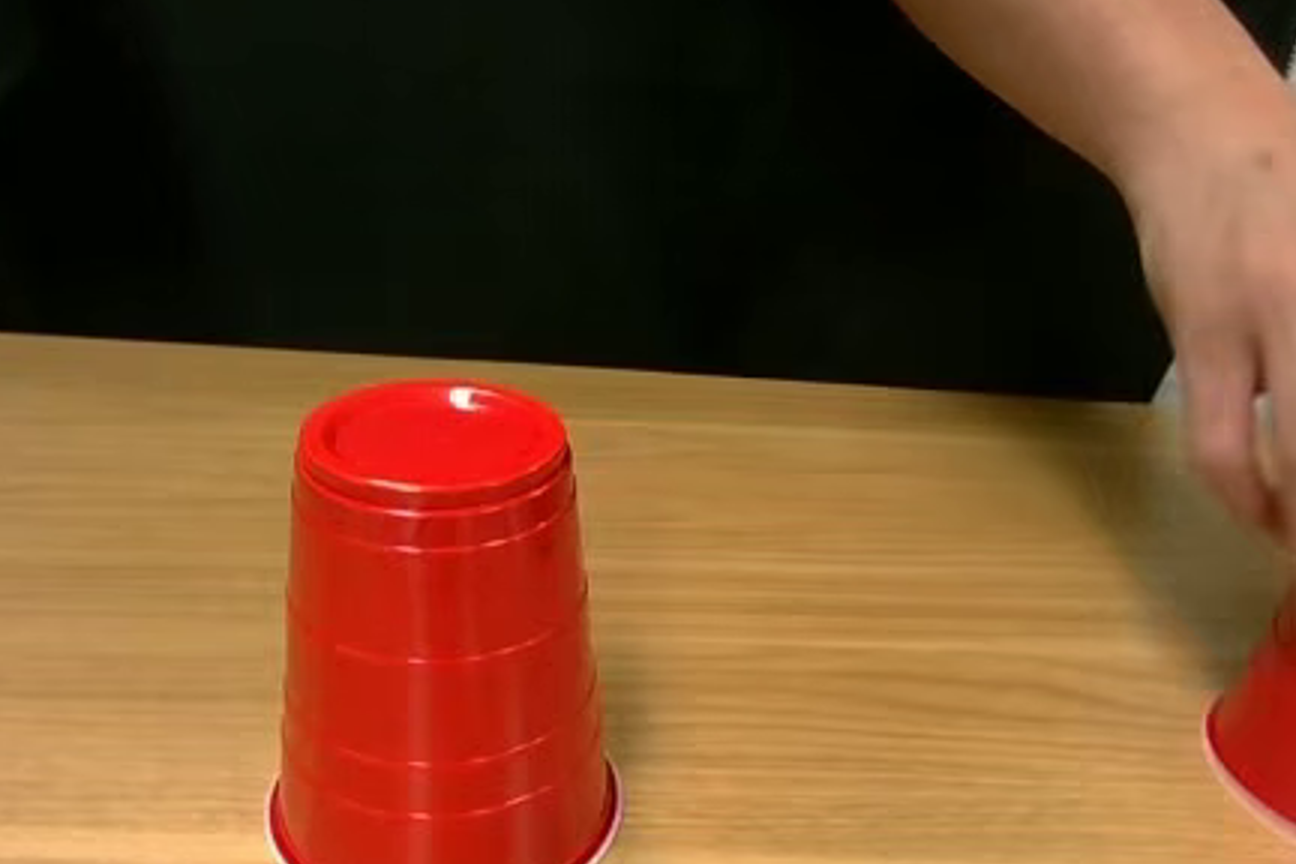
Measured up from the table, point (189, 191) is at seven centimetres.
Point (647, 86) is fourteen centimetres above the table.
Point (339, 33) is fifteen centimetres above the table.
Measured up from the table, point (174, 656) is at zero centimetres.
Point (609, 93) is thirteen centimetres above the table.
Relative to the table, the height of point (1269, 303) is fifteen centimetres.
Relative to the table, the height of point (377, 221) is six centimetres.
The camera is twenty-three centimetres above the table.
